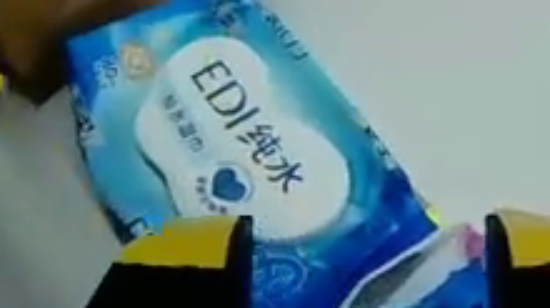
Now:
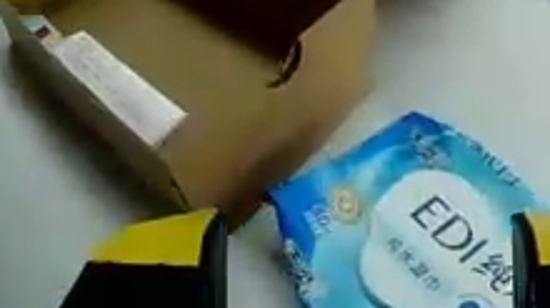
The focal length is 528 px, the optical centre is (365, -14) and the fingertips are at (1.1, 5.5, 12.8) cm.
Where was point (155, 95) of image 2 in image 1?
out of view
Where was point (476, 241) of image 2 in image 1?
[247, 109]
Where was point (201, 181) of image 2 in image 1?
[8, 23]
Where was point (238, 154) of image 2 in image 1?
[52, 2]
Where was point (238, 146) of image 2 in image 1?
out of view
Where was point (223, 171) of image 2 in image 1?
[34, 17]
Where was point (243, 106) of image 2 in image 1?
out of view
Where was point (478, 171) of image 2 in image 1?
[269, 42]
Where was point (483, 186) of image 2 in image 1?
[269, 57]
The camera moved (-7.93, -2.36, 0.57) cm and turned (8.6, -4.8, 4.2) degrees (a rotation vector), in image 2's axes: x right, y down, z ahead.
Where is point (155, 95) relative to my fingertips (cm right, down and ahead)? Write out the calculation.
Same point in image 1: out of view, so can't triangulate
Depth ≈ 26.1 cm
Right of the camera ≈ -11.2 cm
Down from the camera ≈ 5.8 cm
Offset = (right, down, depth) - fingertips = (-11.2, 5.8, 26.1) - (1.1, 5.5, 12.8) = (-12.3, 0.3, 13.3) cm
Between the fingers? no
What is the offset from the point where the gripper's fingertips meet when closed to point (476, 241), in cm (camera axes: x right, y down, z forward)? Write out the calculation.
Same point in image 1: (247, 109)
Lens distortion: too large to triangulate
Depth ≈ 21.6 cm
Right of the camera ≈ 5.0 cm
Down from the camera ≈ 11.6 cm
Offset = (right, down, depth) - fingertips = (5.0, 11.6, 21.6) - (1.1, 5.5, 12.8) = (3.9, 6.1, 8.8) cm
Between the fingers? no
